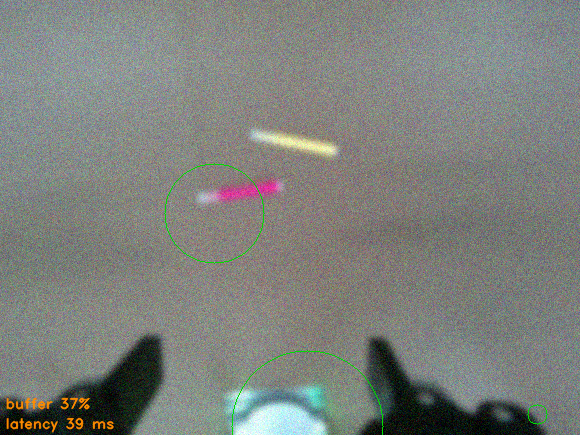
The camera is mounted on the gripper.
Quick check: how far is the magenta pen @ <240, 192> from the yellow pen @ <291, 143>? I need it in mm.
112
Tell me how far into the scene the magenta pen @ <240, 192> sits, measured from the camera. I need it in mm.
550
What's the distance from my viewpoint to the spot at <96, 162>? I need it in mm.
531
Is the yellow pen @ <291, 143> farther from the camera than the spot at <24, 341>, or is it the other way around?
spot at <24, 341>
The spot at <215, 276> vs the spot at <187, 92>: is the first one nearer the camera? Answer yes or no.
no
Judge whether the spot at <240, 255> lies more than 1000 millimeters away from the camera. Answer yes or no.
no
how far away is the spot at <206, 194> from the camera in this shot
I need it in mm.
550
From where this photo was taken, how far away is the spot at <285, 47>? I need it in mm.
485
